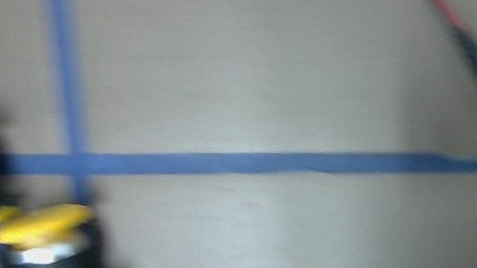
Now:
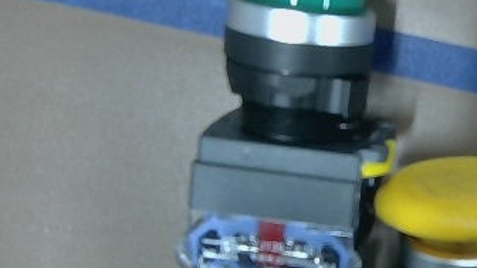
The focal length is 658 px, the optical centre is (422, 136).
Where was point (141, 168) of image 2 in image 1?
out of view
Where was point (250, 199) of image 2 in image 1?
out of view
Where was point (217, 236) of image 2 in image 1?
out of view
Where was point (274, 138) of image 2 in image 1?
out of view
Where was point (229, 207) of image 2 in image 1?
out of view
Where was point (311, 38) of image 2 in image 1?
out of view
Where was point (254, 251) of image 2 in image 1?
out of view
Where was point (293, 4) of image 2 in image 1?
out of view
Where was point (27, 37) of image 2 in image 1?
out of view
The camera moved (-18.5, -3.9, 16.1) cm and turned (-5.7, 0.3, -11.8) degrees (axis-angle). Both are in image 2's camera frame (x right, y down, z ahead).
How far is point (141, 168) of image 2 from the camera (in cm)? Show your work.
Match in image 1: out of view, so can't triangulate
Estimated depth ≈ 15.7 cm
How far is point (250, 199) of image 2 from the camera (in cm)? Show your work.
Match in image 1: out of view, so can't triangulate
Estimated depth ≈ 12.8 cm
